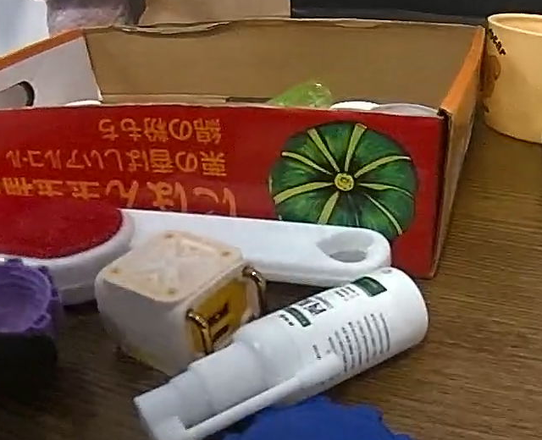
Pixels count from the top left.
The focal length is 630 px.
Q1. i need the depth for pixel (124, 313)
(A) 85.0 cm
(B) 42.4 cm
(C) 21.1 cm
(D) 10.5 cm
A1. (C)

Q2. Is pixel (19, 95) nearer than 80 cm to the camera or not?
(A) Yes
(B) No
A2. (A)

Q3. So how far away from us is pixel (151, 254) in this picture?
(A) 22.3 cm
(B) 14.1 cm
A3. (A)

